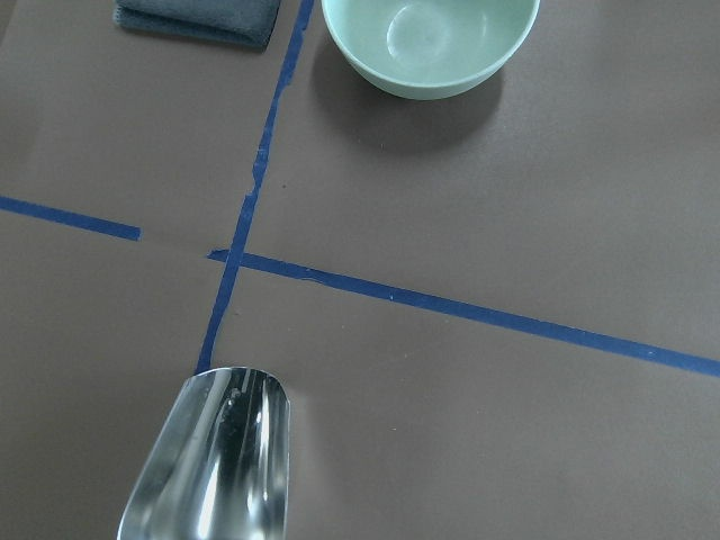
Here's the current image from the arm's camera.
Is pixel <648, 325> less than 50 centimetres out from the lens? (yes/no)
=> Yes.
Roughly how far is pixel <122, 419> from pixel <217, 298> in the actual scene? [centimeters] A rough figure will do.
=> 10 centimetres.
Tell me how far into the scene pixel <122, 419> sits, measured from the camera. [centimeters] A rough figure will do.
=> 36 centimetres.
what depth is pixel <314, 293> at
[centimeters] A rough figure will do.
=> 36 centimetres.
Checking: how far is pixel <648, 325> from pixel <600, 342>? [centimeters] A rough figure will do.
=> 3 centimetres.
